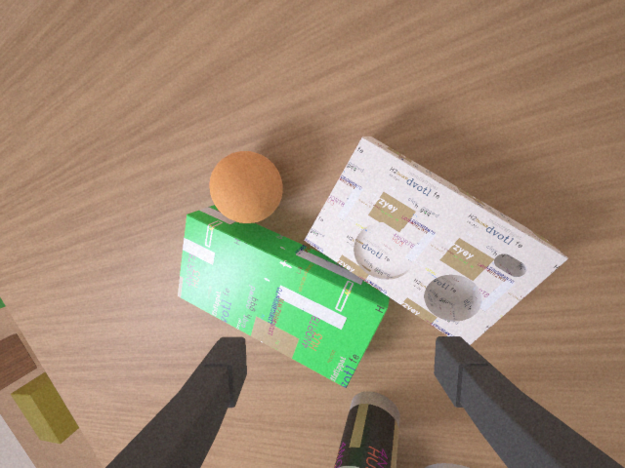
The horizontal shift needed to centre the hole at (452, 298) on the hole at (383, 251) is 55 mm.
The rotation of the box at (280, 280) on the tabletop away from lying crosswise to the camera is 18 degrees.
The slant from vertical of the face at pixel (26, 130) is 90 degrees.
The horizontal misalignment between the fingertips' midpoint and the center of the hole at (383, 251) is 9 mm.
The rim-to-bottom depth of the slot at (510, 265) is 12 mm.
